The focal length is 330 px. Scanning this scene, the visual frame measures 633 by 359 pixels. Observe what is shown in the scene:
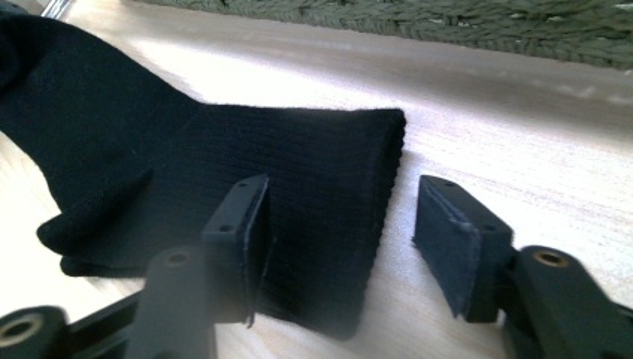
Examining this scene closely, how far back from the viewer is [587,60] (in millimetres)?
106

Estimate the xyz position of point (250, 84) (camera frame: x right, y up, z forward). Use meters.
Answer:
(-0.032, 0.046, 0.159)

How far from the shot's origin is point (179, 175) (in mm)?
141

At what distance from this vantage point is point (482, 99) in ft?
0.382

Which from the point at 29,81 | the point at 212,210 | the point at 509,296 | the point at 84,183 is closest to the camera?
the point at 509,296

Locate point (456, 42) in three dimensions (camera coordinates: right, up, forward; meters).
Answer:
(0.055, 0.053, 0.125)

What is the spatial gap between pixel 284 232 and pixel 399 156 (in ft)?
0.152

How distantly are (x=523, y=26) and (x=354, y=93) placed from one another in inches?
2.43

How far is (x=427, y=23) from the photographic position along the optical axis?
0.123m

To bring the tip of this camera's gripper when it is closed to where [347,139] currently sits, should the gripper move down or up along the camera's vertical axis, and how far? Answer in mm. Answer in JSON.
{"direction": "up", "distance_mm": 19}

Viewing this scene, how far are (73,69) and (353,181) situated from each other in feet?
0.658

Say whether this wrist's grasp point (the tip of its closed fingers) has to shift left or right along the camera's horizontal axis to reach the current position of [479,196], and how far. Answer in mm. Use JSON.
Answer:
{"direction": "right", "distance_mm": 45}

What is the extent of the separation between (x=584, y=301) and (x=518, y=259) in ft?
0.040

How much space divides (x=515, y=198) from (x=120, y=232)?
0.506 feet

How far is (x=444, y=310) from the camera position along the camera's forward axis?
0.324 feet

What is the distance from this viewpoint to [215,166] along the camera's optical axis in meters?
0.131

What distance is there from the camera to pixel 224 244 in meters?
0.066

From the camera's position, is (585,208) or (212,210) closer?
(585,208)

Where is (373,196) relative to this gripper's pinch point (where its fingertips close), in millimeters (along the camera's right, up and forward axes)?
(8, 1, -18)

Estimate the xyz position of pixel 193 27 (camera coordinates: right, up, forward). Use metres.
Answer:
(-0.072, 0.089, 0.191)

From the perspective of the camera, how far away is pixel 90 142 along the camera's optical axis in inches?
7.04

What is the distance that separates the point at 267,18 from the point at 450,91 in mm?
103

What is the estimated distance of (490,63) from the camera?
0.392 ft

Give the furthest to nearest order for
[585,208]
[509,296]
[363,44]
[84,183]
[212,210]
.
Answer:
1. [84,183]
2. [363,44]
3. [212,210]
4. [585,208]
5. [509,296]

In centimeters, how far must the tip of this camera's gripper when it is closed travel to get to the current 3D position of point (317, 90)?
5.6

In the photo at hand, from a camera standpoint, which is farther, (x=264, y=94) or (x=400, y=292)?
(x=264, y=94)

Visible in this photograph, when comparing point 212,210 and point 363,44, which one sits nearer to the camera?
point 212,210
